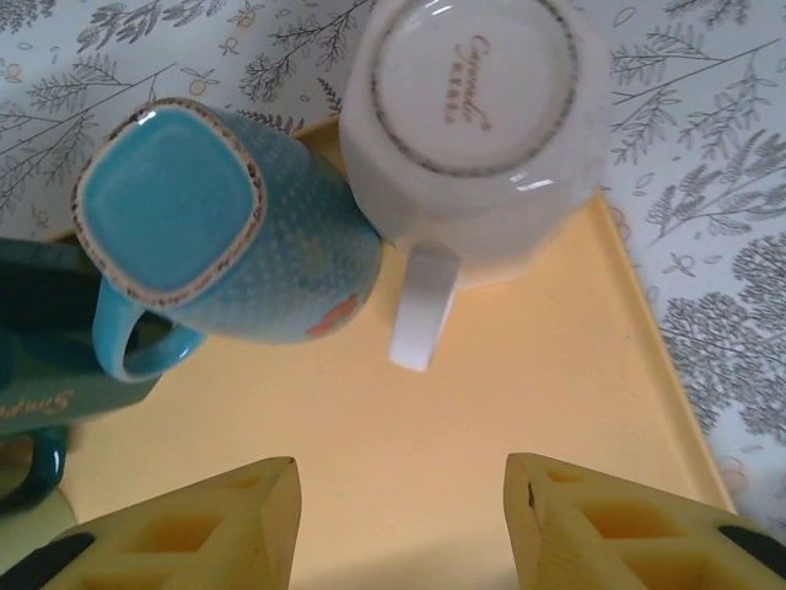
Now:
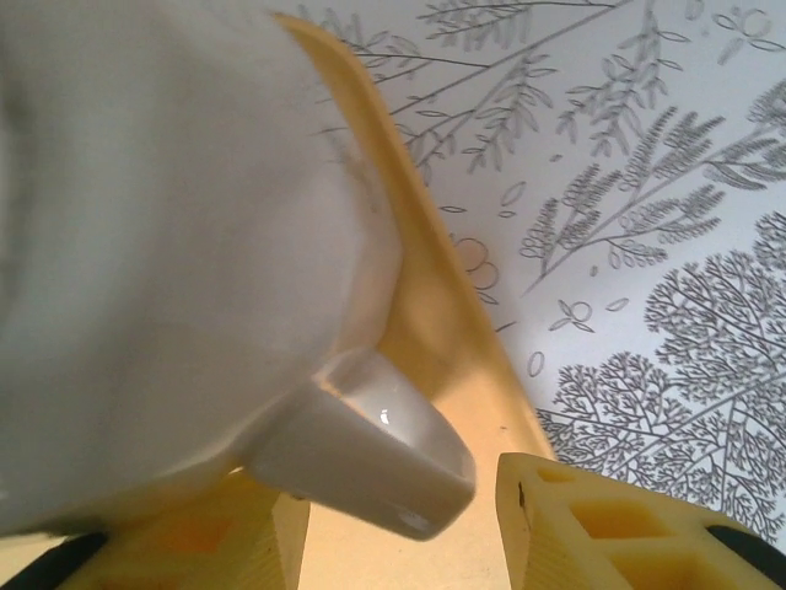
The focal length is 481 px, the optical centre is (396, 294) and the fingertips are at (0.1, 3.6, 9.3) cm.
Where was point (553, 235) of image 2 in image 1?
[670, 209]
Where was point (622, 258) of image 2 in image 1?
[718, 228]
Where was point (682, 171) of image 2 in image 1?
[766, 173]
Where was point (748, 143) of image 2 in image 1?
out of view
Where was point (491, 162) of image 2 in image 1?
[631, 159]
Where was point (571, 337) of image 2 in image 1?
[678, 278]
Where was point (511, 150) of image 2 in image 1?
[645, 152]
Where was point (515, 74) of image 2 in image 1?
[651, 102]
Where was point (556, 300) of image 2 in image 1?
[670, 253]
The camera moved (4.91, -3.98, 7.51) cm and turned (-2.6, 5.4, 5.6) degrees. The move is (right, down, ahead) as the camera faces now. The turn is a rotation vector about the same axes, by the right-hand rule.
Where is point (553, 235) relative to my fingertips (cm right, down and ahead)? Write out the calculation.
In image 1: (670, 209)
Lens distortion: small
Without the rotation = (670, 209) rotated by (2.6, -5.4, -5.6) degrees = (605, 167)
Disparity in y = 167 − 235 = -68 px
Pixels from centre = 167 − 294 = -127 px
Depth = (focal length × move down − pixels from centre × move ahead) / disparity = (481 × (-3.98) − (-127) × 7.51) / (-68) = (-1914.38 − (-953.77)) / (-68) = -960.61 / (-68) = 14.1 cm
Right of the camera = (x − centre x) × depth / focal length = (553 − 396) × 14.1 / 481 = 4.6 cm
Down from the camera = (y − centre y) × depth / focal length = (235 − 294) × 14.1 / 481 = -1.7 cm
From the fingertips = (right, down, depth) − fingertips = (4.6, -1.7, 14.1) − (0.1, 3.6, 9.3) = (4.5, -5.3, 4.8) cm
If I closed now, would that point be between the fingertips? no
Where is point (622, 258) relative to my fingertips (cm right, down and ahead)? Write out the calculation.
In image 1: (718, 228)
Lens distortion: small
Without the rotation = (718, 228) rotated by (2.6, -5.4, -5.6) degrees = (650, 182)
Disparity in y = 182 − 258 = -76 px
Pixels from centre = 182 − 294 = -112 px
Depth = (focal length × move down − pixels from centre × move ahead) / disparity = (481 × (-3.98) − (-112) × 7.51) / (-76) = (-1914.38 − (-841.12)) / (-76) = -1073.26 / (-76) = 14.1 cm
Right of the camera = (x − centre x) × depth / focal length = (622 − 396) × 14.1 / 481 = 6.6 cm
Down from the camera = (y − centre y) × depth / focal length = (258 − 294) × 14.1 / 481 = -1.1 cm
From the fingertips = (right, down, depth) − fingertips = (6.6, -1.1, 14.1) − (0.1, 3.6, 9.3) = (6.5, -4.7, 4.8) cm
If I closed now, would that point be between the fingertips? no
